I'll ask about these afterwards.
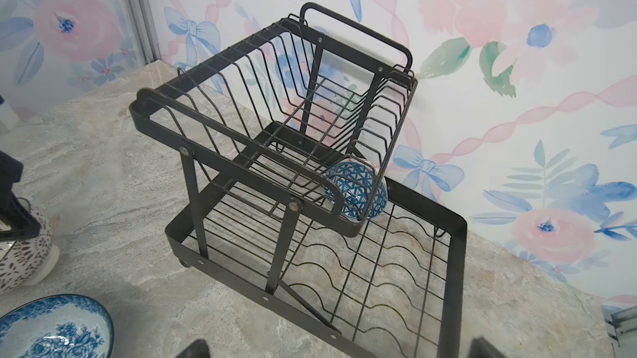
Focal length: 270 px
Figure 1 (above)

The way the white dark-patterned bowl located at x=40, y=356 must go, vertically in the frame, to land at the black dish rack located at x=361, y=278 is up.
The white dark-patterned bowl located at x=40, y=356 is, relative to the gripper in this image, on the left.
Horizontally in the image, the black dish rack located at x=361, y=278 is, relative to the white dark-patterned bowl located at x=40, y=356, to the right.
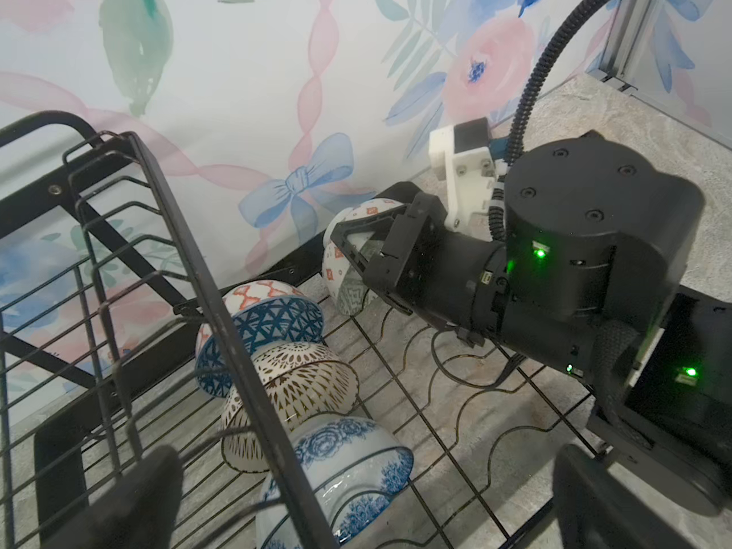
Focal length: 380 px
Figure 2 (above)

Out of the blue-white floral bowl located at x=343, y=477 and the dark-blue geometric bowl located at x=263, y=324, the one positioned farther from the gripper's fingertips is the dark-blue geometric bowl.
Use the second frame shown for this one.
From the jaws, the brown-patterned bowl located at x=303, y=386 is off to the left as seen in the photo.
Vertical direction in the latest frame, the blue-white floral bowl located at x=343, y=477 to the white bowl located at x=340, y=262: up.
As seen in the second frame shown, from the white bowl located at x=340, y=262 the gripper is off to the right.
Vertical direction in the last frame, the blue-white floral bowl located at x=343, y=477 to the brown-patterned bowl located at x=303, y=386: up.
